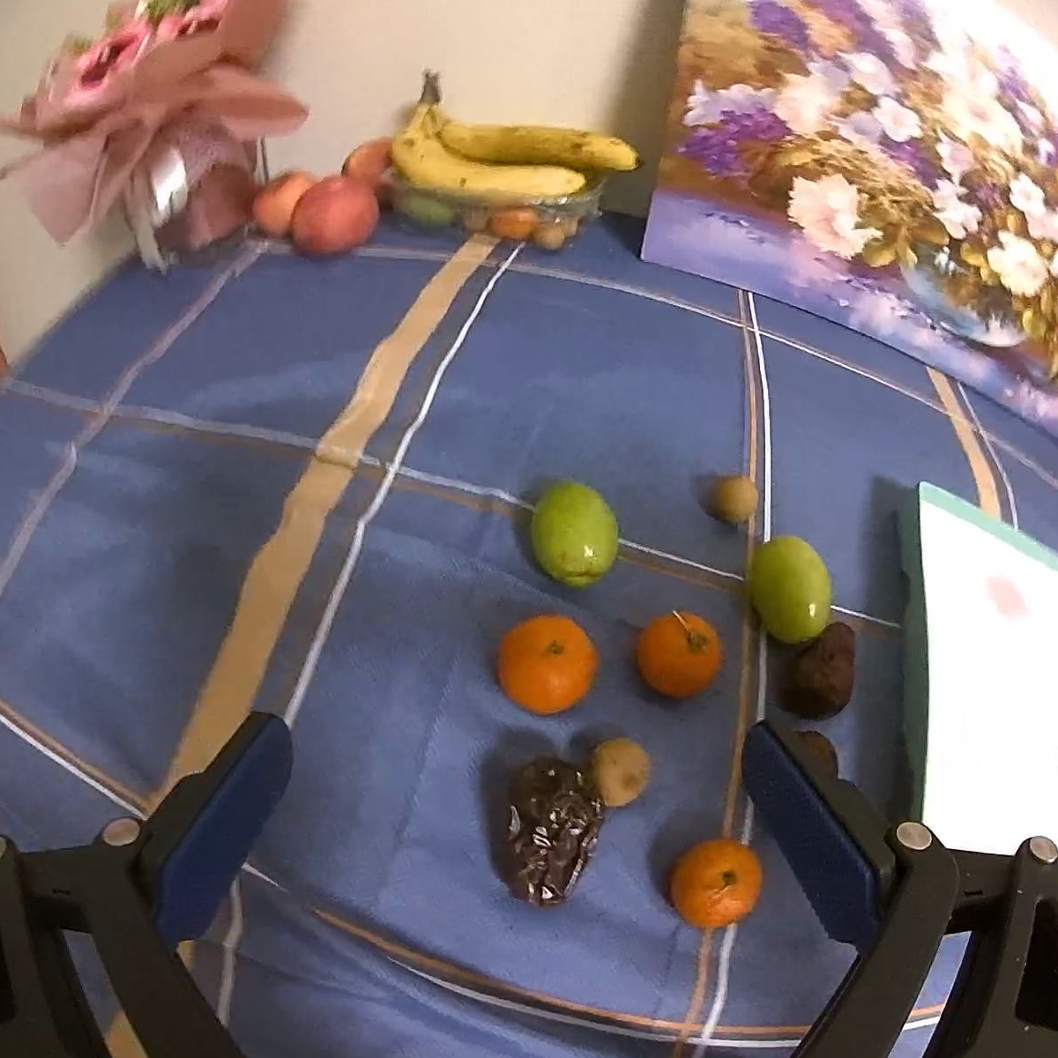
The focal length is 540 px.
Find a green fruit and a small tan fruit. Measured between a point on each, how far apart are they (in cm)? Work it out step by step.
Green fruit: at (574, 524), depth ≈ 23.7 cm
Small tan fruit: at (618, 763), depth ≈ 19.9 cm
Difference in the image plane ≈ 9.7 cm
Depth difference = 23.7 - 19.9 = 3.8 cm
Total distance = sqrt(difference in the image plane^2 + depth difference^2) = sqrt(9.7^2 + 3.8^2) = 10.4 cm
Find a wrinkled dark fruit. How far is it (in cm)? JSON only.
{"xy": [555, 802], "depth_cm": 18.7}
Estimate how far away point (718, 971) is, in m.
0.166
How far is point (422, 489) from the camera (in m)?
0.277
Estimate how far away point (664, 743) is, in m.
0.220
